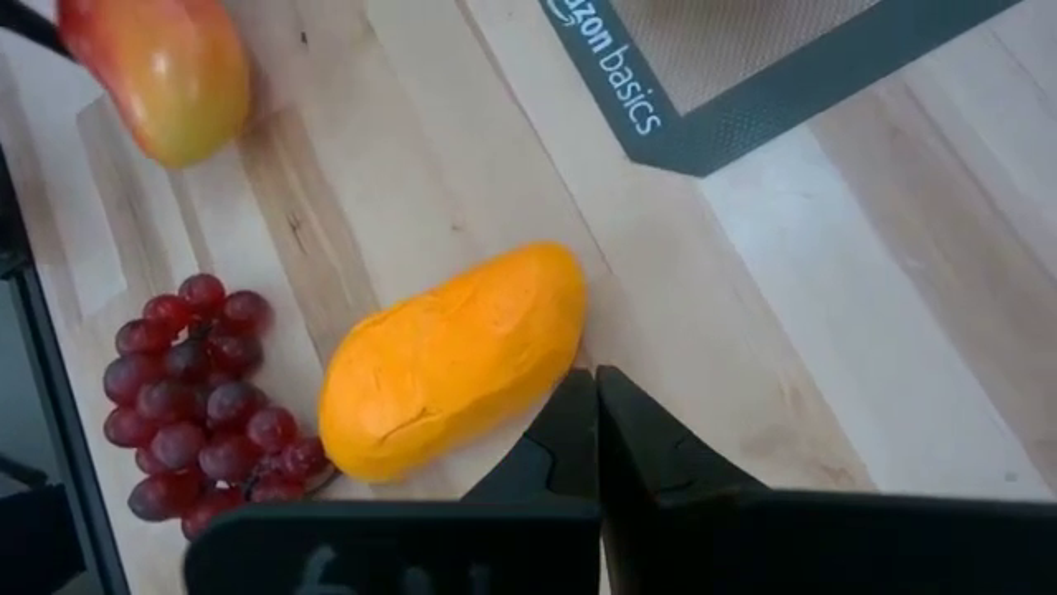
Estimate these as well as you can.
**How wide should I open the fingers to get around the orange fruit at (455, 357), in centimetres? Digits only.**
5.1

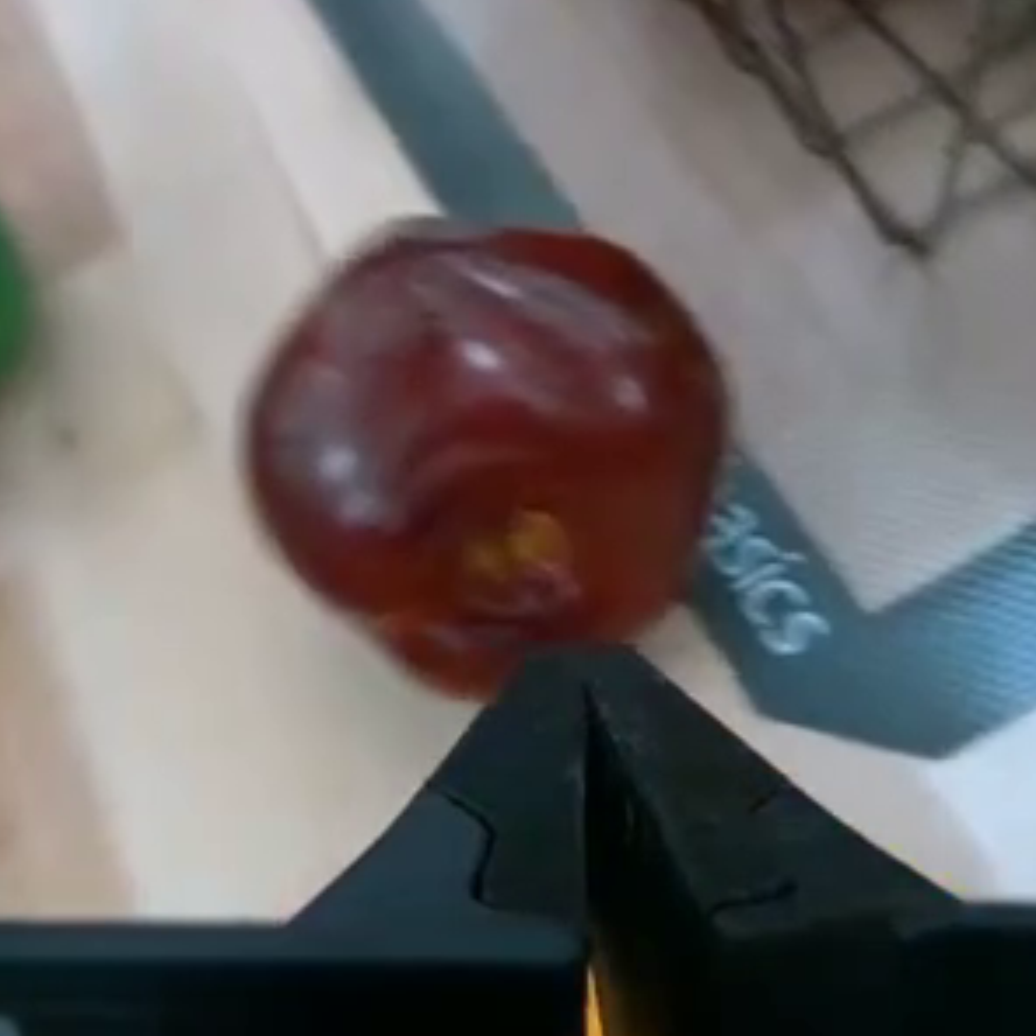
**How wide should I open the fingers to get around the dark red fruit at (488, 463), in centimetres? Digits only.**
7.2

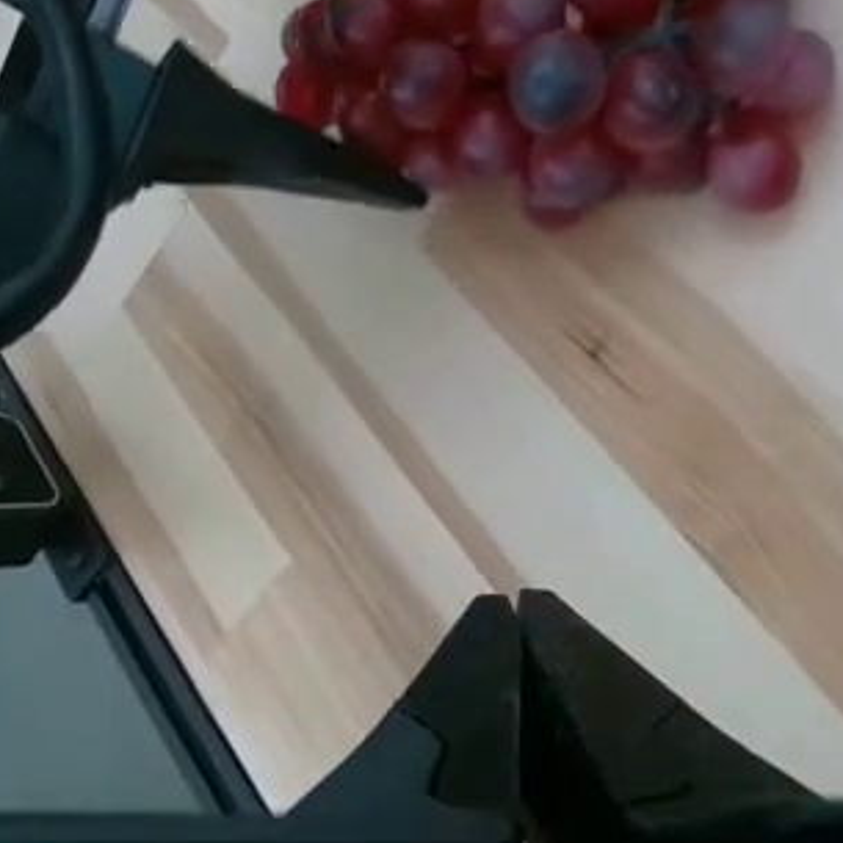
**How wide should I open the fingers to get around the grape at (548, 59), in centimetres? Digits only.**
2.0

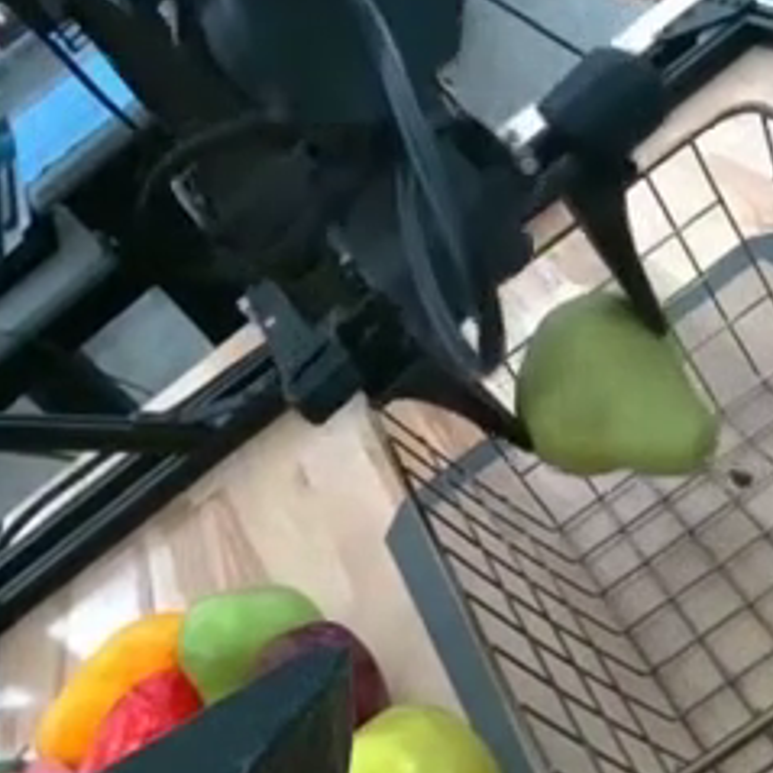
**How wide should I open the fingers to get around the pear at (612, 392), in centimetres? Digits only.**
7.3

